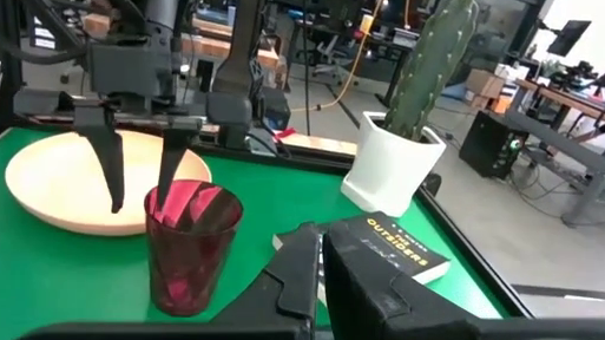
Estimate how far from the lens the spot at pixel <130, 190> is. 51.6cm
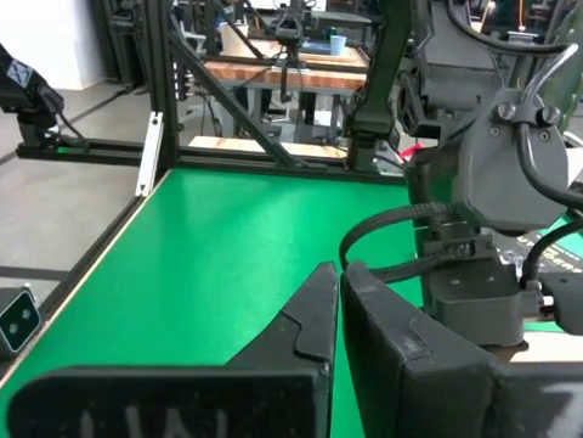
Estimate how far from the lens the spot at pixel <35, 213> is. 210.9cm
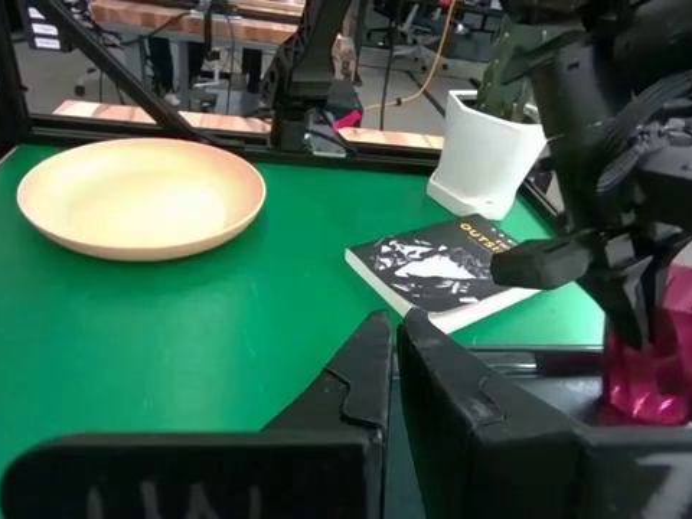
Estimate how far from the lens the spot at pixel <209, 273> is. 45.9cm
